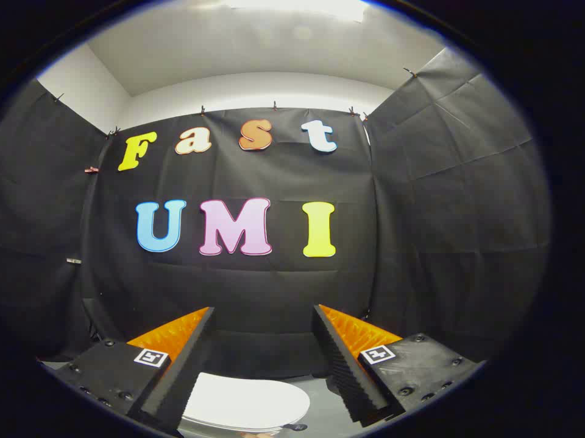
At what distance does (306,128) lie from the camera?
3.466 feet

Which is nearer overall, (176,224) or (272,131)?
(176,224)

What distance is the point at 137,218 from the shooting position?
33.54 inches

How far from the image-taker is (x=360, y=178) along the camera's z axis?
1.001 meters

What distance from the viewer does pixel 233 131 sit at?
1.043m

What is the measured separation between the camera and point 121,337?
2.156 ft

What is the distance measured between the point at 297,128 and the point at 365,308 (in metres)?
1.187

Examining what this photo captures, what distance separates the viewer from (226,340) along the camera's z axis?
0.744 meters

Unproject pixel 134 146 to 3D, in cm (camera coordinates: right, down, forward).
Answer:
(-106.0, -60.8, 97.4)

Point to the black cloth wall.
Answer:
[260, 286]

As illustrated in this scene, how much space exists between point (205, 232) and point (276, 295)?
473 millimetres

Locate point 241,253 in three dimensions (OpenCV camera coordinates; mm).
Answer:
(-229, 178, 864)

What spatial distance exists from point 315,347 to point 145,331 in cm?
93.3

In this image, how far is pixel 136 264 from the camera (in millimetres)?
786

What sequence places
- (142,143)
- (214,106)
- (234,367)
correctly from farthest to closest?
(214,106) > (142,143) > (234,367)

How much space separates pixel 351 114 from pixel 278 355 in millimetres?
1671

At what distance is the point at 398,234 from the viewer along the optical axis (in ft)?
2.744

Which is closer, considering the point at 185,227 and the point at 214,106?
the point at 185,227
